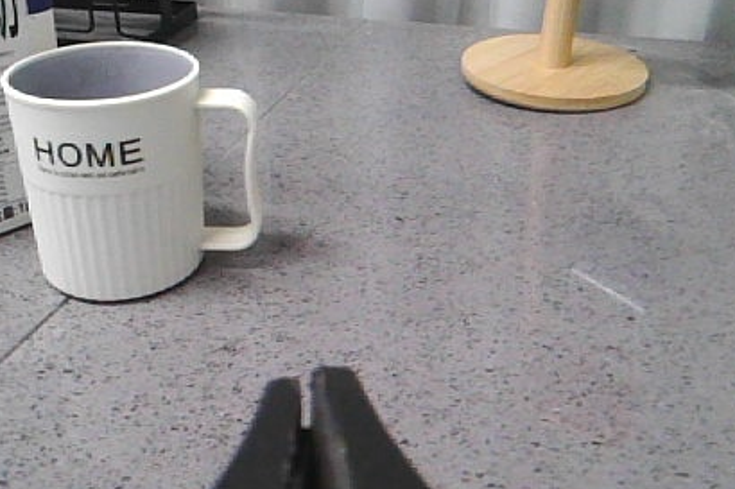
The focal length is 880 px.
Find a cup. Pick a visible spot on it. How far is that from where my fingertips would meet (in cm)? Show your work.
Where the fingertips would meet: at (318, 439), depth: about 11.7 cm
Cup: at (104, 111), depth: about 34.5 cm
Ahead = object depth - fingertip depth = 34.5 - 11.7 = 22.8 cm
Right of the fingertips: about -7.8 cm
Down from the fingertips: about -6.6 cm
Distance = sqrt(ahead^2 + right^2 + down^2) = sqrt(22.8^2 + (-7.8)^2 + (-6.6)^2) = 25.0 cm
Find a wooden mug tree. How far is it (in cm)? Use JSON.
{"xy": [549, 70], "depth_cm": 61.8}
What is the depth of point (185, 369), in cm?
35.2
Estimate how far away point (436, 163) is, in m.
0.518
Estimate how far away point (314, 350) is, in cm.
36.2
